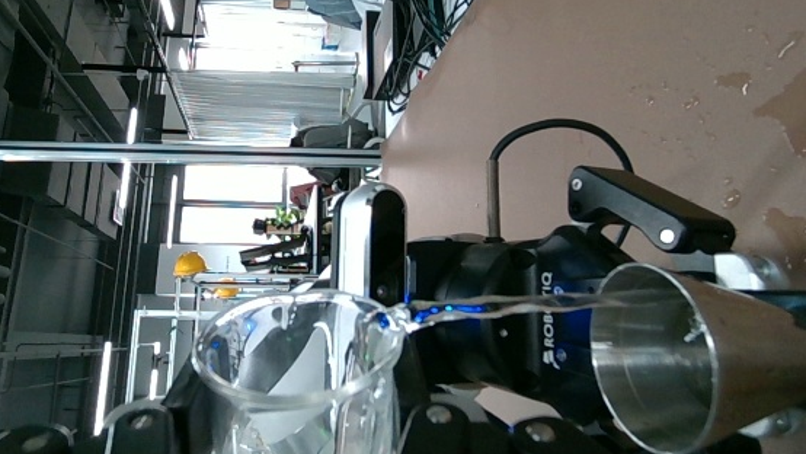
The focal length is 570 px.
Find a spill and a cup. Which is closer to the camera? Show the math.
Spill: at (779, 108), depth ≈ 31.1 cm
Cup: at (297, 365), depth ≈ 16.1 cm
Depths: 16.1 < 31.1
Answer: cup
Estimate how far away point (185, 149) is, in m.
1.408
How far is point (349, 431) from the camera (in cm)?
12.6
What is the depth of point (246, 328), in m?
0.155
